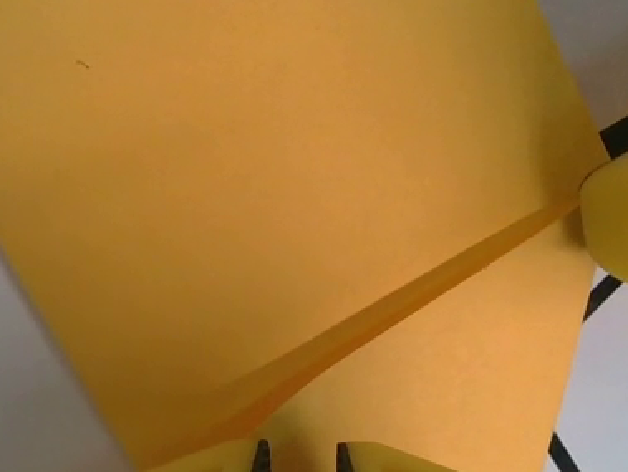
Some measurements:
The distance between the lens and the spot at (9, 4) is 10 cm.
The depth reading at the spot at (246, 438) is 9 cm.
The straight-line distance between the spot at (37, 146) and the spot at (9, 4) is 2 cm.
